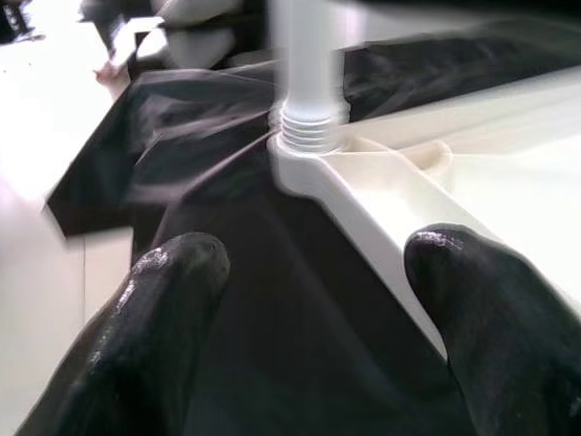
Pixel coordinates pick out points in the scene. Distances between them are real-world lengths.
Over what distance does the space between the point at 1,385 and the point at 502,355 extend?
3.462 ft

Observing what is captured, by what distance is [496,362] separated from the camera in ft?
0.224

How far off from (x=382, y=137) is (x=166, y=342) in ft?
0.815

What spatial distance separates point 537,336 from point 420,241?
0.036 m

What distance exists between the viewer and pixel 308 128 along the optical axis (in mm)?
260

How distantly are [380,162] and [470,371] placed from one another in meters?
0.183

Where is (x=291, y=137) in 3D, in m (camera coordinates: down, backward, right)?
(-0.051, -0.267, 0.000)

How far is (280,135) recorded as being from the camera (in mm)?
274

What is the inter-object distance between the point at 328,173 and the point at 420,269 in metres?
0.164

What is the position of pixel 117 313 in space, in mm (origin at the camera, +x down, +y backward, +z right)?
(14, -64, -26)

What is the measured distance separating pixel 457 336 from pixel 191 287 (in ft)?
0.166

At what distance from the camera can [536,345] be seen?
0.203ft

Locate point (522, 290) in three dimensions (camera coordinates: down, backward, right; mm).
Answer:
(12, -68, 37)

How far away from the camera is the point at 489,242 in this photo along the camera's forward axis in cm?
8.2

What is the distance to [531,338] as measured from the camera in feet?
0.205

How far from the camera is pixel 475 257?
0.260 feet

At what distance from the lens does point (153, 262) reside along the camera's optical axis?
0.254 ft

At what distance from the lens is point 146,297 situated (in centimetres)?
6.7
